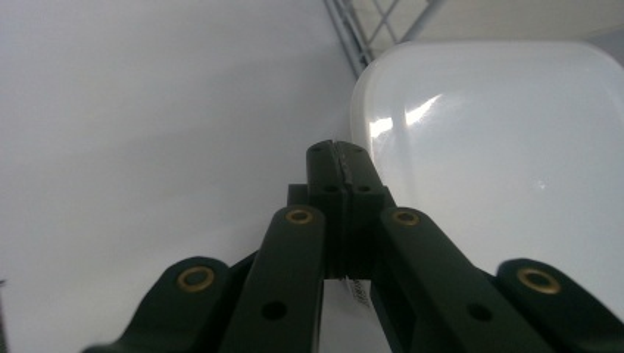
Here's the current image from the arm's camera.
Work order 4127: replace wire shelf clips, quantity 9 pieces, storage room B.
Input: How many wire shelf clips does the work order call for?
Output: 9 pieces
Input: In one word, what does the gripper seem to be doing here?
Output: Grasping
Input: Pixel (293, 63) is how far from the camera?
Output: 16.8cm.
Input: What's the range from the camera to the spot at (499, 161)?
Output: 17.6cm.
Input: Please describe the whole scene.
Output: A black gripper with brass-colored rings at its joints reaches in from the bottom, its fingers brought together in the middle. To the right is a shiny white plastic object with rounded corners, and a plain whitish surface fills the left side. Part of a metal wire grid shows near the top.
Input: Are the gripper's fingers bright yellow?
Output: No, they're black.
